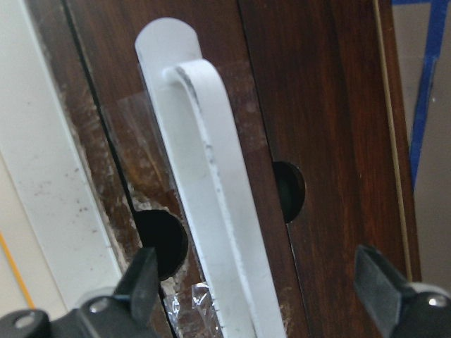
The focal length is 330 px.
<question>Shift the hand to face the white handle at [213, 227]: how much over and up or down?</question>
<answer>2.0 cm to the left, 0.8 cm up</answer>
